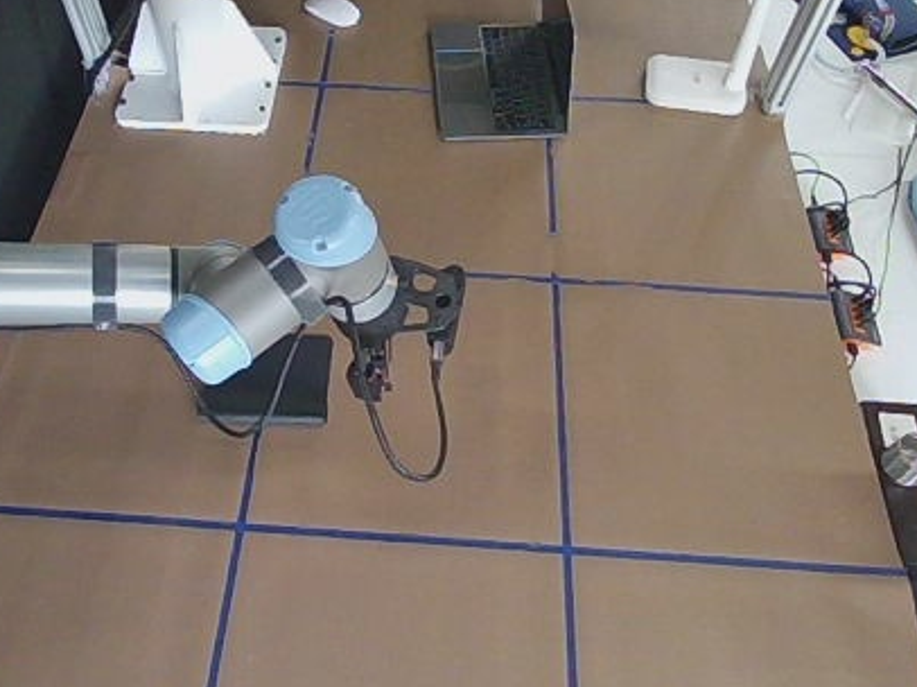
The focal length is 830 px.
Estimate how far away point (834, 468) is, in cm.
106.8
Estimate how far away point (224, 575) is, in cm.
99.1
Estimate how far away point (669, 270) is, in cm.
125.3
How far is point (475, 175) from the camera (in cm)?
135.8
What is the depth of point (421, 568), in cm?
99.7
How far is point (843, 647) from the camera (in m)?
0.945
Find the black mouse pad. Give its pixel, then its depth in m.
(303, 392), 1.127 m
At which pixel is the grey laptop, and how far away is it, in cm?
(516, 77), 149.5 cm
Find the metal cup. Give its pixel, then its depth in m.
(915, 457), 1.092 m
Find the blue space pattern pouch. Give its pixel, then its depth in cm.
(875, 16), 171.9 cm
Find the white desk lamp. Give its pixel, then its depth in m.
(671, 84), 1.454 m
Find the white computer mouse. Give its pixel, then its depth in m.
(337, 10), 1.567 m
